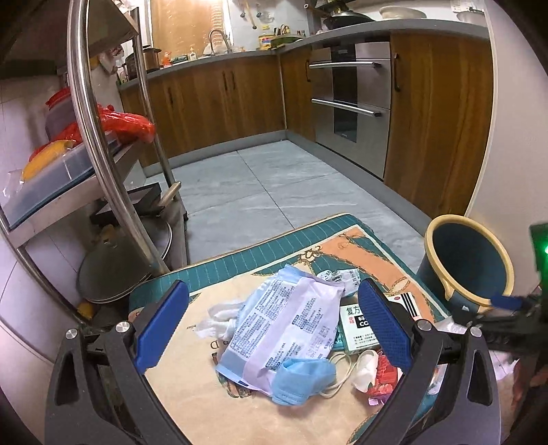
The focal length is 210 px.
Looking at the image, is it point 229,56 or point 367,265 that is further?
point 229,56

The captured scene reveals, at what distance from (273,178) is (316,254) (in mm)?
830

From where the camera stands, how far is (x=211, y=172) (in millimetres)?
1335

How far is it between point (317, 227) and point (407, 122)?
552mm

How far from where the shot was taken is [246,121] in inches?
58.74

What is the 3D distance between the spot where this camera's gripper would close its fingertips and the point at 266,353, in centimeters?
14.9

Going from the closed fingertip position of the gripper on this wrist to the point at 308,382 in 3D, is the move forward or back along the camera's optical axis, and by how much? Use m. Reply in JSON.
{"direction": "forward", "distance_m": 0.036}

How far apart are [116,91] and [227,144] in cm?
100.1

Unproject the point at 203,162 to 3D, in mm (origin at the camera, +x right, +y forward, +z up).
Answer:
(-520, 1507, 476)

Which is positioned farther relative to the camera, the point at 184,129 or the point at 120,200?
the point at 184,129

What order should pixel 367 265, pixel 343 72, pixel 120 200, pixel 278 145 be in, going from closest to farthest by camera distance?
pixel 120 200
pixel 367 265
pixel 343 72
pixel 278 145

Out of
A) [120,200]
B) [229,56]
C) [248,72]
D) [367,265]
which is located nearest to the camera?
[120,200]

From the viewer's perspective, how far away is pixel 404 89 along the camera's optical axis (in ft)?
1.686

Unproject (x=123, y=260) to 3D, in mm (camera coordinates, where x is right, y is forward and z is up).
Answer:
(-368, 424, -89)

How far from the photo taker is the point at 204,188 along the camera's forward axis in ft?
3.818

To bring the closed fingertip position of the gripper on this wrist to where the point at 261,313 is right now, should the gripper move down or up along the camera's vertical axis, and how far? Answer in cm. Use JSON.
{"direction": "down", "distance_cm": 8.2}

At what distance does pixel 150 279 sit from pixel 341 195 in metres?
0.858

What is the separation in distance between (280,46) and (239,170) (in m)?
0.961

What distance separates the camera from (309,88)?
42.71 inches

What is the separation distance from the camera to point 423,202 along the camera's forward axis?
2.067 feet

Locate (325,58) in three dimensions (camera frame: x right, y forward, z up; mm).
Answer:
(277, 818, 861)

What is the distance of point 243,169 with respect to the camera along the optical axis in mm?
1304

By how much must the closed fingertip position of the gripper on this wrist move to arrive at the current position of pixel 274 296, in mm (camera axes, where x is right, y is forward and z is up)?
(4, 150, -64)

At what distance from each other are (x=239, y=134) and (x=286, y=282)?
1.503 metres

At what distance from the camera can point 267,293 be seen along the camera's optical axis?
0.282 meters

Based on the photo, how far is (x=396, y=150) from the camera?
2.230 ft
